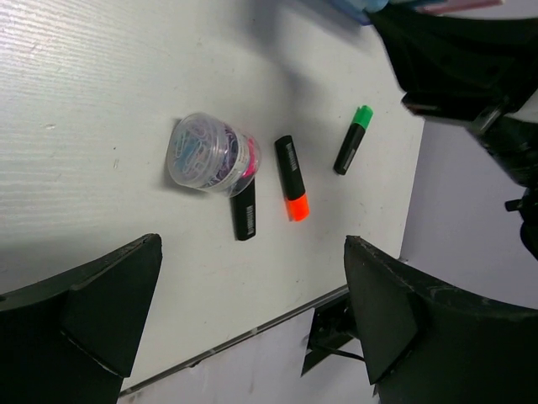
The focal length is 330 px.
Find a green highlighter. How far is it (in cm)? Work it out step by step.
Location: (363, 115)
Endpoints: (338, 173), (367, 106)
Size in pixels = √((367 − 338)² + (173 − 106)²) = 73 px
Physical size ≈ 10.7 cm
Distance from the camera = focal length × physical size ÷ size in pixels = 330 × 10.7 ÷ 73 = 48.4 cm
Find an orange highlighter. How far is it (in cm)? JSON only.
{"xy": [287, 156], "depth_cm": 37.1}
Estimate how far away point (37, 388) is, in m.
0.073
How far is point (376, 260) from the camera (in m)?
0.109
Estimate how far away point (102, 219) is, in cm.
24.8
